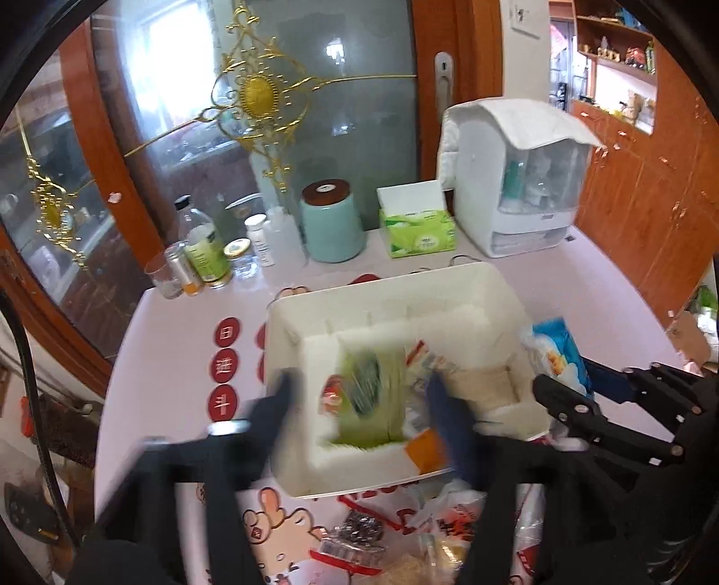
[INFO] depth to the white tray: 40.4 cm
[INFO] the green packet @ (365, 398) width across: 9.7 cm
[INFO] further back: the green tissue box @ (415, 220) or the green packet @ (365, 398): the green tissue box
